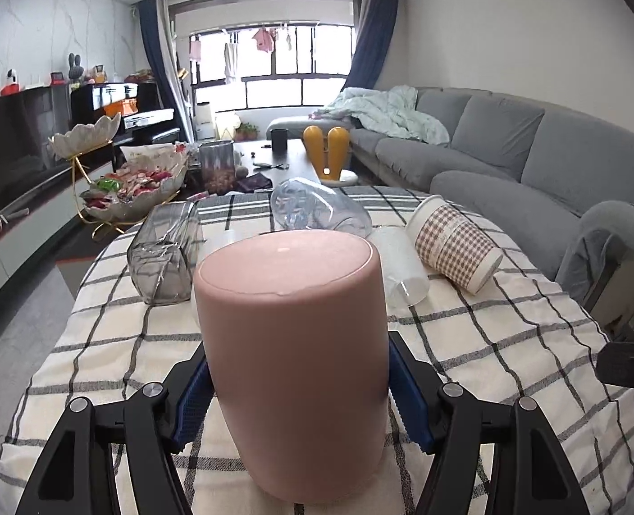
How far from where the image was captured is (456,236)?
0.777ft

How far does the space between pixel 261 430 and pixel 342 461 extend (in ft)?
0.116

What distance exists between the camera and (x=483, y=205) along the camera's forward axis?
76.3 cm

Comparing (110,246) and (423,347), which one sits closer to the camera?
(423,347)

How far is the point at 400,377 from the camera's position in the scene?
0.086 m

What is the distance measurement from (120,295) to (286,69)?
15.544 ft

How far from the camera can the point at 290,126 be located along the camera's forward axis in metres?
2.298

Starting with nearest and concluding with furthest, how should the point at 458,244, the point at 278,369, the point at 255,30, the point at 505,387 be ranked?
the point at 278,369
the point at 505,387
the point at 458,244
the point at 255,30

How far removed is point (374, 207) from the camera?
41.1 cm

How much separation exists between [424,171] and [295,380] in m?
1.225

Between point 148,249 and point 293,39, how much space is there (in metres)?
4.721

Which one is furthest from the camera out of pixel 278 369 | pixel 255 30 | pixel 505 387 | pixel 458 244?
pixel 255 30

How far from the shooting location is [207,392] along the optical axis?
0.279 feet

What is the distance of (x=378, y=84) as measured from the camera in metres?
2.834

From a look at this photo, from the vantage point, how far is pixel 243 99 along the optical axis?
13.035ft

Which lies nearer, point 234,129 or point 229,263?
point 229,263

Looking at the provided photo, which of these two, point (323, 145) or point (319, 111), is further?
point (319, 111)

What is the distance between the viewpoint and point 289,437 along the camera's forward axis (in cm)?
7.6

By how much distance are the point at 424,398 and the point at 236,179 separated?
825mm

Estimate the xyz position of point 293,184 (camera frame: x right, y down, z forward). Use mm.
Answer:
(-27, -86, 316)

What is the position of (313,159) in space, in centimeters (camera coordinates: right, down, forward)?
(-1.4, -47.9, 130.0)

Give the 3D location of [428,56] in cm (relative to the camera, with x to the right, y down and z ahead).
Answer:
(121.4, -213.5, 218.9)

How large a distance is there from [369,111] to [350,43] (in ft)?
8.963
